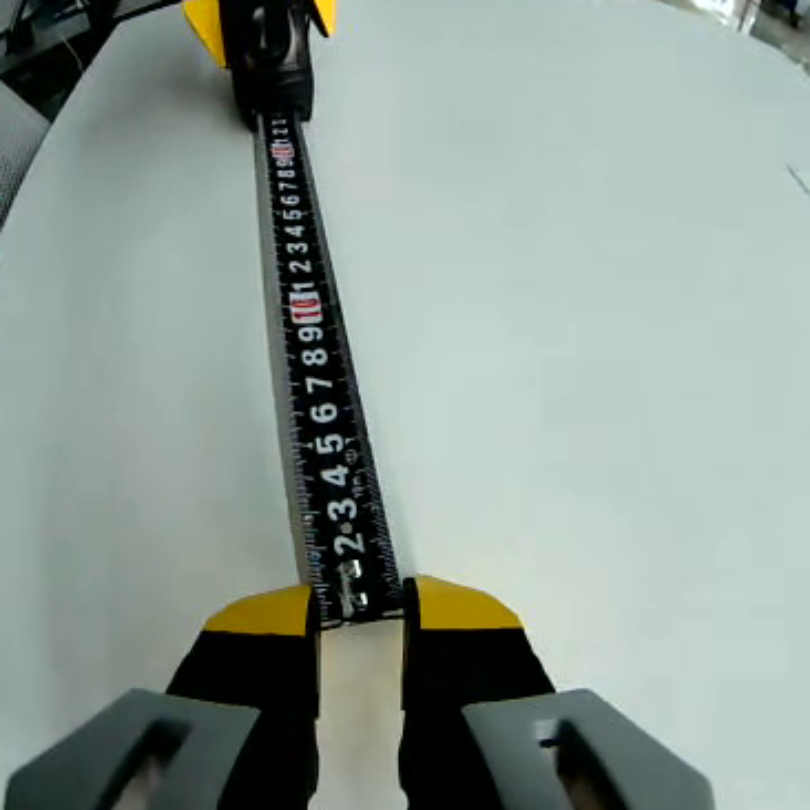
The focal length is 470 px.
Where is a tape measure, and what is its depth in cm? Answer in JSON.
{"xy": [330, 476], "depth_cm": 13.0}
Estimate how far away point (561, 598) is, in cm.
11.9
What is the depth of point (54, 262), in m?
0.197
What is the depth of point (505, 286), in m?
0.173
